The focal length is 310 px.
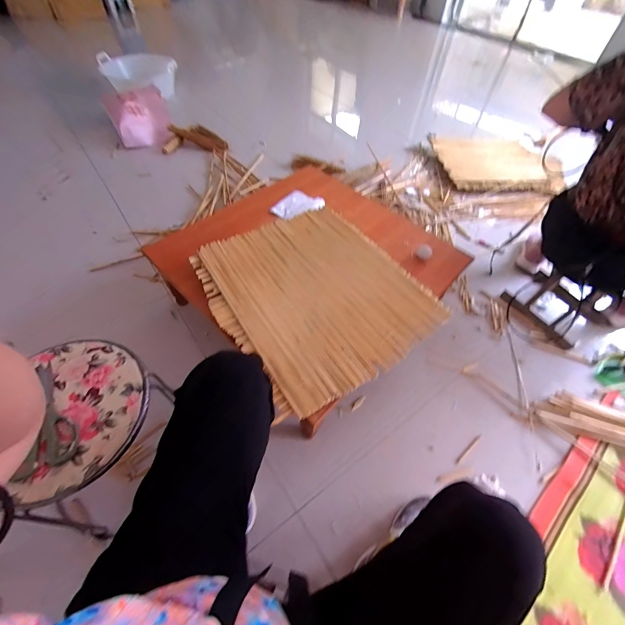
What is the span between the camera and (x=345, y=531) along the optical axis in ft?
2.329

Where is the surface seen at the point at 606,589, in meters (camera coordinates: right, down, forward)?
(0.615, 0.580, 0.649)

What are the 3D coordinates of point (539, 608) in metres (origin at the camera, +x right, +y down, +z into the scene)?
(0.461, 0.603, 0.631)

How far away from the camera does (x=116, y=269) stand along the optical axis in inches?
46.27

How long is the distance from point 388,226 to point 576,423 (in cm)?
75.5

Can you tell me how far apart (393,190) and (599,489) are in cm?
128.6

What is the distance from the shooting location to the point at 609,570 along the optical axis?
668 millimetres

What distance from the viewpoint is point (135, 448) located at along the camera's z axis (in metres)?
0.791

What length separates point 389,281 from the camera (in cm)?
81.0

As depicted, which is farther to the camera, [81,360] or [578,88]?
[578,88]

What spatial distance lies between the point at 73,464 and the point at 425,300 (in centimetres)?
77.0

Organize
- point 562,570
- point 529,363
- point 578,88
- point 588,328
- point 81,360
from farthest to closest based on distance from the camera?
1. point 588,328
2. point 529,363
3. point 578,88
4. point 562,570
5. point 81,360

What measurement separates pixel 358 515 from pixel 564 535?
1.533 ft

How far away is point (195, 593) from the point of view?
1.162 ft

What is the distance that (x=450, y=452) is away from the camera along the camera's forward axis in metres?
0.806

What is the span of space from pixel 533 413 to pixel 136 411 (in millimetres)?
984

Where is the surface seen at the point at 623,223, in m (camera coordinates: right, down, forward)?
(0.715, -0.204, 0.713)

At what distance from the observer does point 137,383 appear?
0.576 meters

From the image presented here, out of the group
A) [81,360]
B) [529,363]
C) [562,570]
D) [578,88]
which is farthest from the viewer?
[529,363]

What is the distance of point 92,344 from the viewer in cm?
61.9

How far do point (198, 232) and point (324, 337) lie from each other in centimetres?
50.4

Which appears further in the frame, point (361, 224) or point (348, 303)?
point (361, 224)

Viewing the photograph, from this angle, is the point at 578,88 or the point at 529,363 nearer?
the point at 578,88
